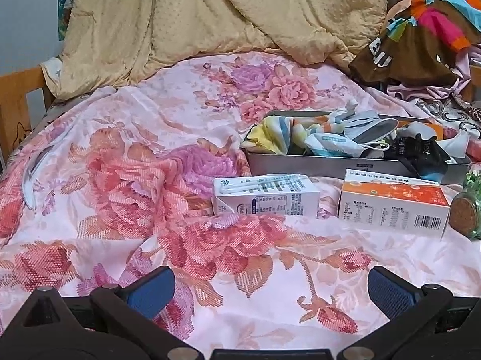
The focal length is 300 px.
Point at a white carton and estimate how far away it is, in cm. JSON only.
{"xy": [265, 196], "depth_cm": 31.1}
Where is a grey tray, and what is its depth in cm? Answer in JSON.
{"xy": [308, 163], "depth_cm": 41.1}
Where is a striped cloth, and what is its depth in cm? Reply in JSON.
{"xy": [272, 135], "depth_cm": 42.8}
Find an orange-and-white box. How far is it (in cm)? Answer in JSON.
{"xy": [394, 203], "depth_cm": 30.4}
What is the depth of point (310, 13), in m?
0.948
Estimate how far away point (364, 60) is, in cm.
78.9
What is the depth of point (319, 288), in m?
0.220
